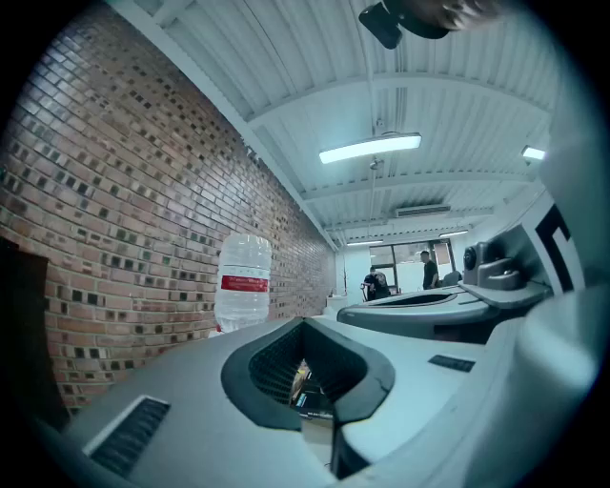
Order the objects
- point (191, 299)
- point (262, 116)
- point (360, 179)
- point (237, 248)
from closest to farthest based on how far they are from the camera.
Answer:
point (237, 248) < point (191, 299) < point (262, 116) < point (360, 179)

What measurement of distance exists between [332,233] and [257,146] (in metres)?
3.331

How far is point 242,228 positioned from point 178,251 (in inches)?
22.16

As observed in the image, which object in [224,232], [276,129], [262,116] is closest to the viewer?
[224,232]

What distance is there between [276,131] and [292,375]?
212.1 cm

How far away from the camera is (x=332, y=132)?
1.569 m

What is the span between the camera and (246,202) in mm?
1223

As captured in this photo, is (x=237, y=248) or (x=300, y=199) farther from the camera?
(x=300, y=199)

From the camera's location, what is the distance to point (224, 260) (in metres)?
0.548

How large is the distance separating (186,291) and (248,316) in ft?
1.554

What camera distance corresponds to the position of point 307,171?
2.240 metres

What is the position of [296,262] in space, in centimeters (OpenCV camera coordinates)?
(-12.6, 32.0, 210.6)

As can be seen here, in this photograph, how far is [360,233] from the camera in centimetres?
442.4

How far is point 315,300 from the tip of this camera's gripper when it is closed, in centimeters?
283.0

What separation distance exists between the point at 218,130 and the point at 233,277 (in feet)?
4.002

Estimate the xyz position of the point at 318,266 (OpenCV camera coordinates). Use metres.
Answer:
(0.301, 0.573, 3.195)

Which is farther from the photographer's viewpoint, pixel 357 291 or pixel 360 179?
pixel 357 291

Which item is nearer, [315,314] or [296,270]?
[296,270]

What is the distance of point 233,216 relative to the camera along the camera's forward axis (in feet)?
3.532

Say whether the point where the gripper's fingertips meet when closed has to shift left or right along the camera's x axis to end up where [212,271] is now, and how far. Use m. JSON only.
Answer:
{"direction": "left", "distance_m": 0.620}

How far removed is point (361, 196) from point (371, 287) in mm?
2210

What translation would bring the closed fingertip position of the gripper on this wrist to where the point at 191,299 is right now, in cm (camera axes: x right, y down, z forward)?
(-66.8, 28.7, 56.1)

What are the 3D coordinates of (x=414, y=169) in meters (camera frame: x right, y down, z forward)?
(1.845, -1.222, 1.958)

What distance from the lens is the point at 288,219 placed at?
1.997 meters

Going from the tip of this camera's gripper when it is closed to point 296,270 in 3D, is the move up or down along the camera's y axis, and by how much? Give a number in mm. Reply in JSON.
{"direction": "down", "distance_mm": 375}

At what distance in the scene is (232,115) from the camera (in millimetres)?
1034

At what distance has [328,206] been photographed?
3.209 m
